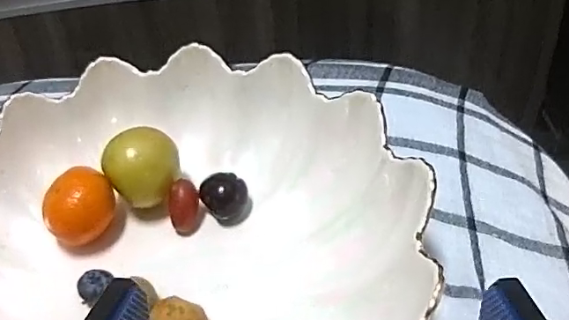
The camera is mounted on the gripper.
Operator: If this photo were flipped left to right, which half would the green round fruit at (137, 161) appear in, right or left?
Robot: Right.
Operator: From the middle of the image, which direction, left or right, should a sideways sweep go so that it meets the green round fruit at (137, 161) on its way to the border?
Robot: Left.
